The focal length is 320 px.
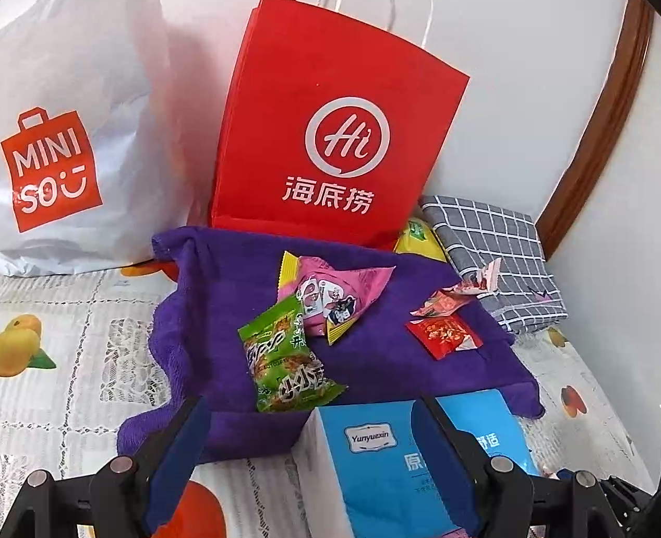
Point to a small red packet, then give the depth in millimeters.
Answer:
(442, 334), 308 millimeters

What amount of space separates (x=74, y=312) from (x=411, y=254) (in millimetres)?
380

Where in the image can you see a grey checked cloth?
(494, 260)

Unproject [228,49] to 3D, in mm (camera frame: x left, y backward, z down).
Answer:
(105, -282, -248)

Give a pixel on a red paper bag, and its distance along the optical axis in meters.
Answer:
(333, 125), 0.279 meters

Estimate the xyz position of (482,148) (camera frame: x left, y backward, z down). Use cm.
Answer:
(-25.6, -47.3, -21.1)

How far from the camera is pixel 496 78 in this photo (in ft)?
1.280

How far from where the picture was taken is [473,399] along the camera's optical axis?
19.4cm

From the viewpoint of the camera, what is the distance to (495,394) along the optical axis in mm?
207

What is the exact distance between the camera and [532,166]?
0.530 m

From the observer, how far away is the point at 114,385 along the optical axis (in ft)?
0.560

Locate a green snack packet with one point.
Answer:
[286, 360]

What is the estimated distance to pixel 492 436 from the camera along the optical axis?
168mm

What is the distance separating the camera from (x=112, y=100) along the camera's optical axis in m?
0.168

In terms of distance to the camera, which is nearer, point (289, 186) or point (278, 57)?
point (278, 57)

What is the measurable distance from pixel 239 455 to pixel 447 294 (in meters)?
0.254

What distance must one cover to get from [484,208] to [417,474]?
1.613ft

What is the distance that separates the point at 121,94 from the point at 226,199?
14.9 cm

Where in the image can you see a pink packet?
(333,287)

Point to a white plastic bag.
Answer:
(56, 125)

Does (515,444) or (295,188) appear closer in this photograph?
(515,444)

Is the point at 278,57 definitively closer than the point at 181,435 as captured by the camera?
No

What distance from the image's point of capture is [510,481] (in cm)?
5.7
